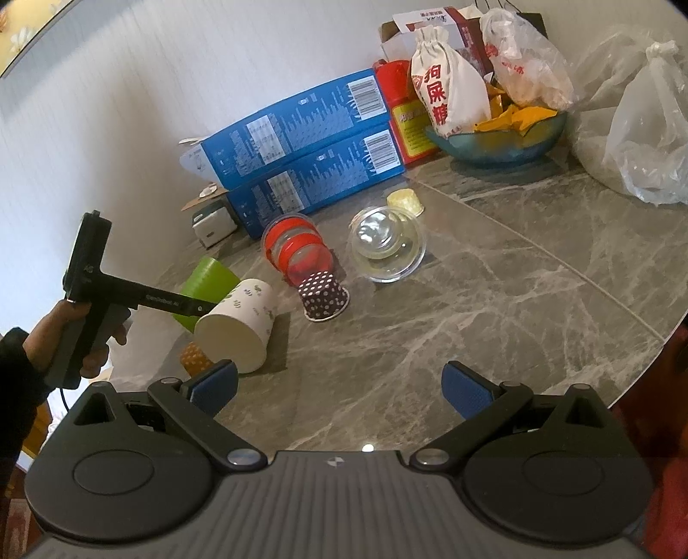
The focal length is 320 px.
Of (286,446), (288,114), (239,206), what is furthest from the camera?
(239,206)

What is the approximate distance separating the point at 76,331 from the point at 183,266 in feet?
1.331

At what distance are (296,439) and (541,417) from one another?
0.186m

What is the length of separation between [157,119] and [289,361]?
709 mm

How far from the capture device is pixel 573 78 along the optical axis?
11.27 inches

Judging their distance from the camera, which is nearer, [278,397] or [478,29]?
[278,397]

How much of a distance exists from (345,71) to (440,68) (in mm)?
393

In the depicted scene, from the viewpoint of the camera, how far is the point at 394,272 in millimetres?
320

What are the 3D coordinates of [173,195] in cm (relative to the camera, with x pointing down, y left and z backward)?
(-23.2, 42.4, -72.6)

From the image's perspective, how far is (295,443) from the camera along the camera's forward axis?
214mm

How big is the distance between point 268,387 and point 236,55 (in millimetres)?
744

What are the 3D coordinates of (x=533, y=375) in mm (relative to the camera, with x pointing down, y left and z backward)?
(60, -130, -180)

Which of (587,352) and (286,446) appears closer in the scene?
(587,352)

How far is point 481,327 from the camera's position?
230 millimetres

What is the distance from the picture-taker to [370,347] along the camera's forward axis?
26.3 centimetres

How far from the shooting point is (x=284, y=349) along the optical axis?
304 millimetres

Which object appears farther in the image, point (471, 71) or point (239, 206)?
point (239, 206)

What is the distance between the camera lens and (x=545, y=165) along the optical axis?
1.258 feet

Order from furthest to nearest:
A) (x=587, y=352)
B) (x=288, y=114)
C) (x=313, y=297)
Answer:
1. (x=288, y=114)
2. (x=313, y=297)
3. (x=587, y=352)

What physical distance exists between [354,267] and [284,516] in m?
0.335

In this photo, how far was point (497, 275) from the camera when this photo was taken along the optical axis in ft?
0.869

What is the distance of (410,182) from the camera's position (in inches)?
19.98

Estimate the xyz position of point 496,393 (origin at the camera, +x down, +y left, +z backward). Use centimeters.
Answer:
(3.3, -4.9, -8.7)
